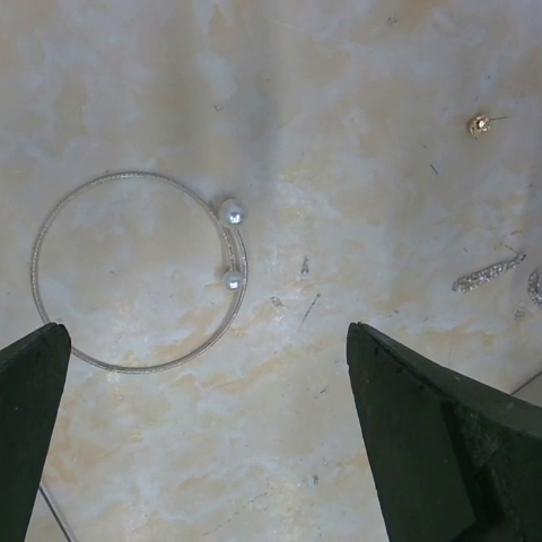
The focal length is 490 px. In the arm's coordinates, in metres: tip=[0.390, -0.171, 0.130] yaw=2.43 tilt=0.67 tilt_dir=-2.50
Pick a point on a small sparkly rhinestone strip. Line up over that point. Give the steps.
Small sparkly rhinestone strip: at (491, 271)
Going straight down, the gripper lands at: (169, 262)
Error right in the image ≈ 0.200 m
Error up in the image ≈ -0.013 m
Image right, in the arm's axes = (cos(yaw), sin(yaw)) = (cos(2.43), sin(2.43)) = (-0.757, 0.653)
Image up, in the arm's axes = (-sin(yaw), cos(yaw)) = (-0.653, -0.757)
Move = error right × image right + error up × image up = 0.200 × (-0.757, 0.653) + (-0.013) × (-0.653, -0.757) = (-0.143, 0.140) m
Goal = tip + move = (0.390, -0.171) + (-0.143, 0.140) = (0.247, -0.031) m
Distance to move = √((-0.143)² + 0.140²) = 0.200 m
Lined up before moving (within 0.02 m)? 0.200 ≥ 0.02, so no
